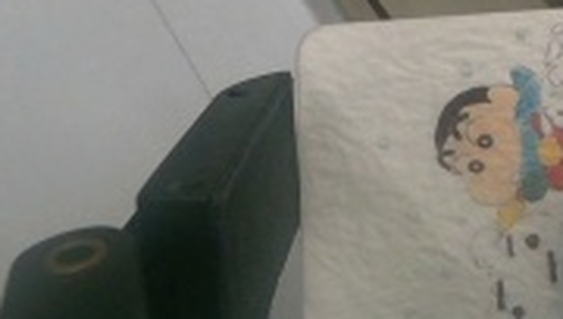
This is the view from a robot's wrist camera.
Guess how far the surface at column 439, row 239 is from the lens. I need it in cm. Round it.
It's roughly 8 centimetres from the lens.
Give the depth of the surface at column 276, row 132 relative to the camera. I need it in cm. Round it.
About 9 centimetres from the camera.
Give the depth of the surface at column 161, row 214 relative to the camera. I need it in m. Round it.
Roughly 0.07 metres.
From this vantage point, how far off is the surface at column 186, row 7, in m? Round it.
About 0.22 metres from the camera.
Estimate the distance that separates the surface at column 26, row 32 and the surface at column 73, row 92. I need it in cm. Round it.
Roughly 3 centimetres.
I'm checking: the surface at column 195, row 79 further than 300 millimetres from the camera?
Nope
